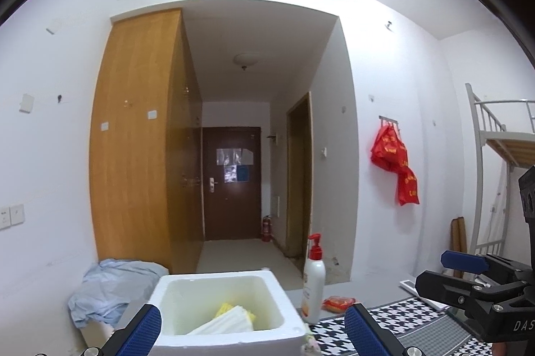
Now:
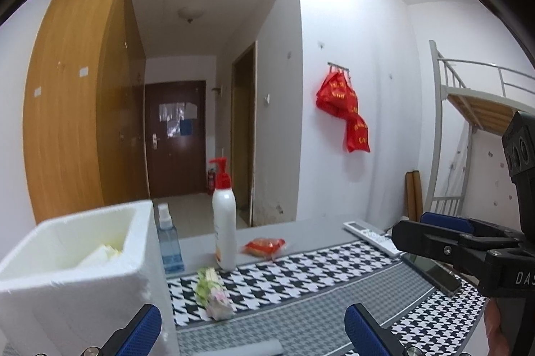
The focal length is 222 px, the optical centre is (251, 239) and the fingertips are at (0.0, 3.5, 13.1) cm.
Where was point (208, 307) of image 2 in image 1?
[304, 353]
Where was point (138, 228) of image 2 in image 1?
[281, 299]
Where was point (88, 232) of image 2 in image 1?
[213, 291]
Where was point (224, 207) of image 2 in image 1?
[316, 274]
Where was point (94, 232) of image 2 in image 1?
[219, 290]
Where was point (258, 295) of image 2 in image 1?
[338, 344]
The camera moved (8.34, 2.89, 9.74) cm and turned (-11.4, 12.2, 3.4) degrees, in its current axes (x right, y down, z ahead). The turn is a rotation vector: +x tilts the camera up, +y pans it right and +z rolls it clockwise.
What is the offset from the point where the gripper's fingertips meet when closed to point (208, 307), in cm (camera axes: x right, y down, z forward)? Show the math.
In image 1: (304, 353)
Lens distortion: too large to triangulate
Depth ≈ 29.2 cm
Right of the camera ≈ -6.0 cm
Down from the camera ≈ 9.4 cm
Offset = (right, down, depth) − fingertips = (-6.0, 9.4, 29.2) − (0.0, 3.5, 13.1) = (-6.0, 5.9, 16.1) cm
Between the fingers? no
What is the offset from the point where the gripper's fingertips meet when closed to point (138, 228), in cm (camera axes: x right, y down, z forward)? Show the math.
In image 1: (281, 299)
Lens distortion: too large to triangulate
Depth ≈ 18.0 cm
Right of the camera ≈ -10.1 cm
Down from the camera ≈ -1.0 cm
Offset = (right, down, depth) − fingertips = (-10.1, -1.0, 18.0) − (0.0, 3.5, 13.1) = (-10.1, -4.5, 4.9) cm
Between the fingers? no
